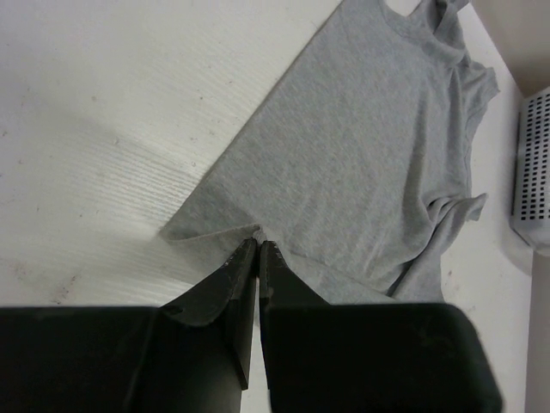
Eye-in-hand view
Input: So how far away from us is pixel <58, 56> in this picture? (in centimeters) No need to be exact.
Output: 17
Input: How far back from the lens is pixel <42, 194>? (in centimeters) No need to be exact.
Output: 17
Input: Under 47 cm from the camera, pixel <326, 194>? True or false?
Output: true
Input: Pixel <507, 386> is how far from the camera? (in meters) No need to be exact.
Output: 0.58
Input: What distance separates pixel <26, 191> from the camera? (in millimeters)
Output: 163
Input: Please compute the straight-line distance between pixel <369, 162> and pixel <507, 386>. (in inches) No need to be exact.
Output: 21
